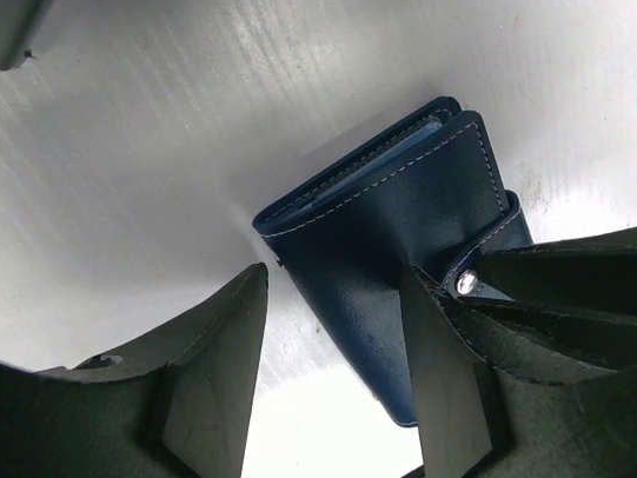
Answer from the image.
The left/right displacement of the card holder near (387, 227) relative to the tool tip is 2 centimetres right.
The fingertips would come level with the card holder after a forward move of 1 centimetre.
